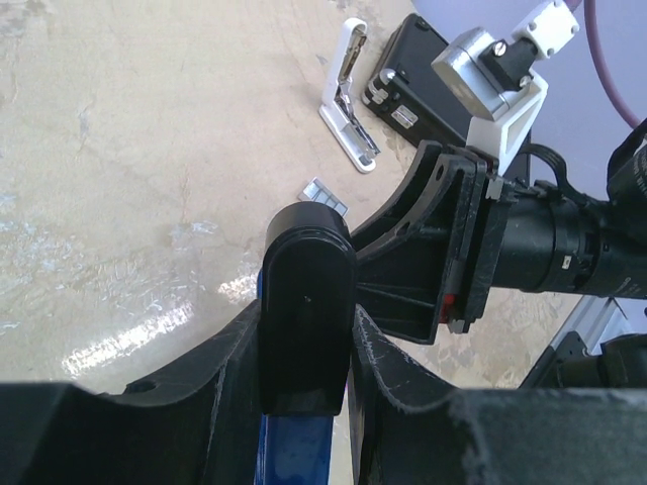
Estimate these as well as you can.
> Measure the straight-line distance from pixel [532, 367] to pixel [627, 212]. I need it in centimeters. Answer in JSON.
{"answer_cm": 42.6}
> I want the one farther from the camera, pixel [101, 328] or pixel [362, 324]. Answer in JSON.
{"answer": "pixel [101, 328]"}
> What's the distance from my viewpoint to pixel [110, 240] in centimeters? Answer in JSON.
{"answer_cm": 31.8}
